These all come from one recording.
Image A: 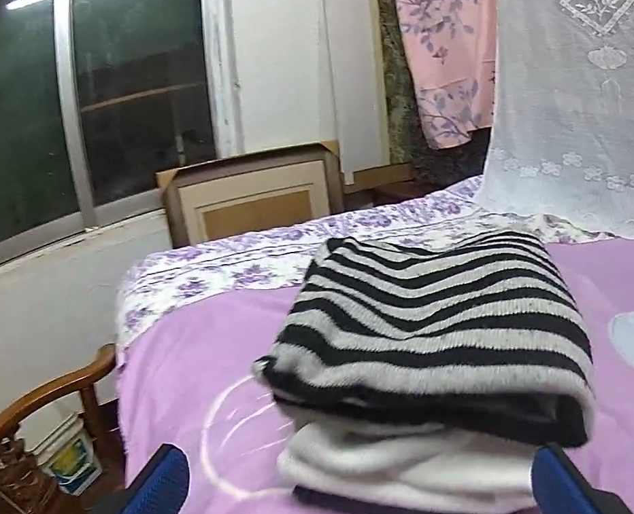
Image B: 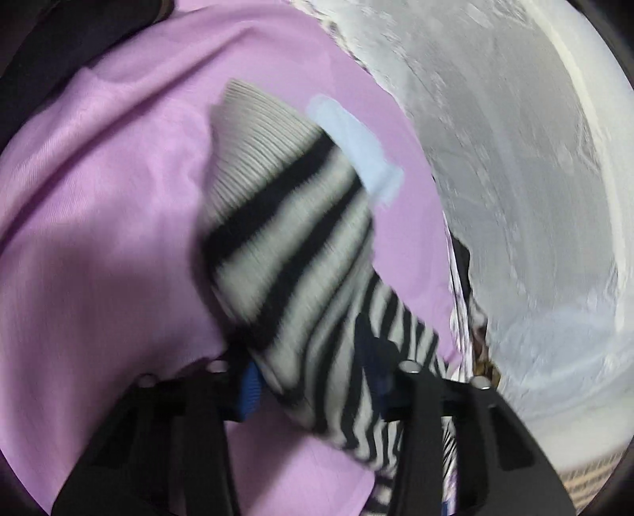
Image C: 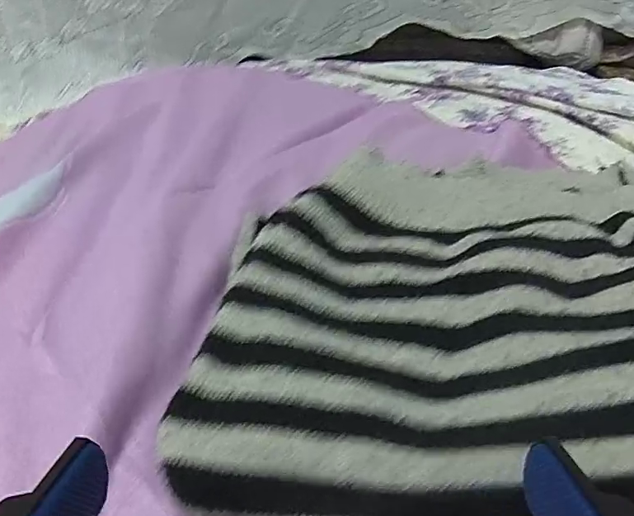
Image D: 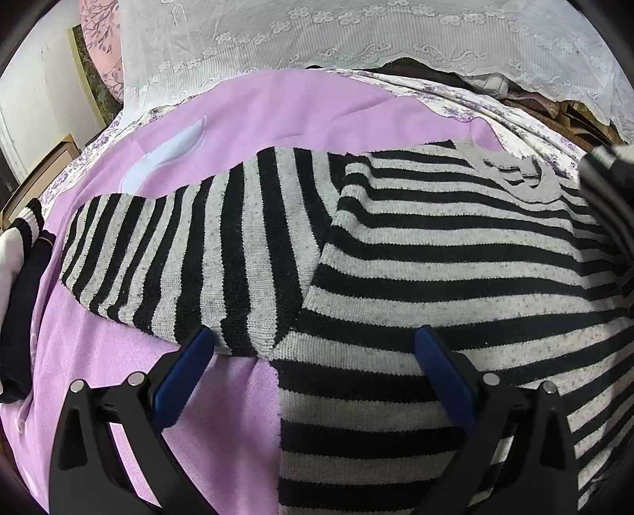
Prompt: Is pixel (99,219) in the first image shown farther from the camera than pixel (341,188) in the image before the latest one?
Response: yes

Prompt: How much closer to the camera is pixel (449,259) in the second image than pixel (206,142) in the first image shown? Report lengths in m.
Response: 1.07 m

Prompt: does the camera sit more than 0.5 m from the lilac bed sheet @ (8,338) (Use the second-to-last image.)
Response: no

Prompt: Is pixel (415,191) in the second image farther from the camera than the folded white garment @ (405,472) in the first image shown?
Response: yes

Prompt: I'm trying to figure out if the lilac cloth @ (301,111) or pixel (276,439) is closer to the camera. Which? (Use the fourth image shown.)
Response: pixel (276,439)

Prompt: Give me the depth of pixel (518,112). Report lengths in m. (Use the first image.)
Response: approximately 0.91 m

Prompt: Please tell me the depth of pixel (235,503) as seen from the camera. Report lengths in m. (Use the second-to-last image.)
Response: approximately 0.15 m

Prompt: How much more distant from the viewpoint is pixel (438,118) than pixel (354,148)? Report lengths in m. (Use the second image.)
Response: approximately 0.29 m

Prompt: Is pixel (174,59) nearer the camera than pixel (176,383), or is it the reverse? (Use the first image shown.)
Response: pixel (176,383)

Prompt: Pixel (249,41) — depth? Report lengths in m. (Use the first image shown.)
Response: approximately 1.36 m

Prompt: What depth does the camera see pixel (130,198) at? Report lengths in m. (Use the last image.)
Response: approximately 0.18 m

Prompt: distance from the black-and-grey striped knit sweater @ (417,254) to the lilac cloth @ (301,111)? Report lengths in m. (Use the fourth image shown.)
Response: approximately 0.25 m

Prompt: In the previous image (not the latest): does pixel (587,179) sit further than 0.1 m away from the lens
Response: yes

